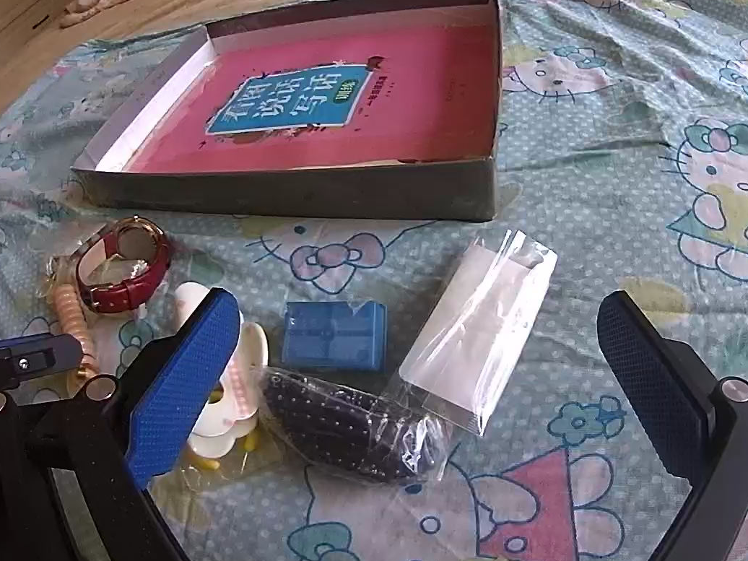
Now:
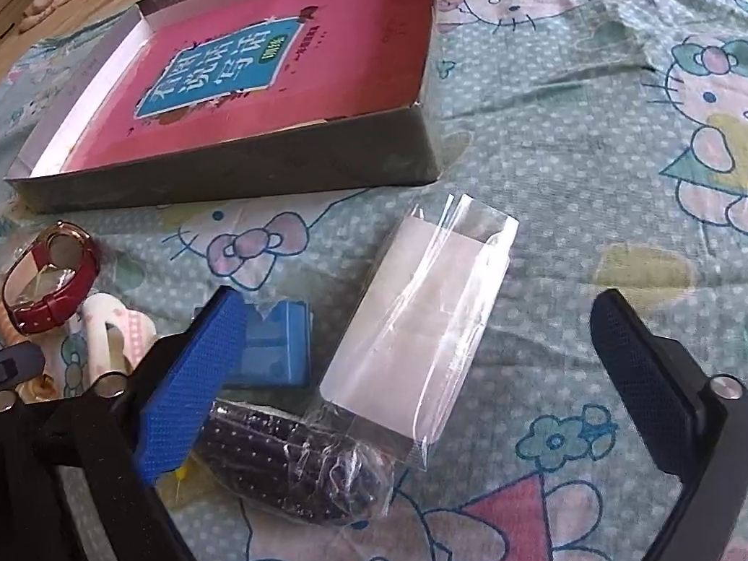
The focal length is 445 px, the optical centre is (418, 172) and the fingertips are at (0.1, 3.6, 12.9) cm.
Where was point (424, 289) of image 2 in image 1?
[486, 299]
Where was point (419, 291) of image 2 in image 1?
[483, 300]
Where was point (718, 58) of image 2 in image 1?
[722, 138]
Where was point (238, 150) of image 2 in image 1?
[319, 178]
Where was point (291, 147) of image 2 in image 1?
[368, 181]
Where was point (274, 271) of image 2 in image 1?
[353, 280]
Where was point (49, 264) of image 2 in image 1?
[116, 253]
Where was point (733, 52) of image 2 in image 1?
[735, 133]
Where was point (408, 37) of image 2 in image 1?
[468, 98]
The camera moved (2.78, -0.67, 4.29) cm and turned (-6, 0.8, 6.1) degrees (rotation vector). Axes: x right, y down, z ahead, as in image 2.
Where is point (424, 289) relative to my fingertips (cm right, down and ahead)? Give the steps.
Same point in image 1: (486, 299)
Lens distortion: small
Without the rotation = (486, 299) rotated by (6, -0.8, -6.1) degrees = (489, 242)
Disparity in x = 489 - 424 = 65 px
Pixels from centre = 489 - 418 = 71 px
Depth = (focal length * move right - pixels from centre * move ahead) / disparity = (445 * 2.78 - 71 * 4.29) / 65 = (1237.1 - 304.59) / 65 = 932.51 / 65 = 14.3 cm
Right of the camera = (x - centre x) * depth / focal length = (424 - 418) * 14.3 / 445 = 0.2 cm
Down from the camera = (y - centre y) * depth / focal length = (289 - 172) * 14.3 / 445 = 3.8 cm
Offset = (right, down, depth) - fingertips = (0.2, 3.8, 14.3) - (0.1, 3.6, 12.9) = (0.1, 0.2, 1.4) cm
Between the fingers? maybe
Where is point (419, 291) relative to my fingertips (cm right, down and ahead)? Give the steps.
Same point in image 1: (483, 300)
Lens distortion: small
Without the rotation = (483, 300) rotated by (6, -0.8, -6.1) degrees = (486, 244)
Disparity in x = 486 - 419 = 67 px
Pixels from centre = 486 - 418 = 68 px
Depth = (focal length * move right - pixels from centre * move ahead) / disparity = (445 * 2.78 - 68 * 4.29) / 67 = (1237.1 - 291.72) / 67 = 945.38 / 67 = 14.1 cm
Right of the camera = (x - centre x) * depth / focal length = (419 - 418) * 14.1 / 445 = 0.0 cm
Down from the camera = (y - centre y) * depth / focal length = (291 - 172) * 14.1 / 445 = 3.8 cm
Offset = (right, down, depth) - fingertips = (0.0, 3.8, 14.1) - (0.1, 3.6, 12.9) = (-0.1, 0.2, 1.2) cm
Between the fingers? maybe
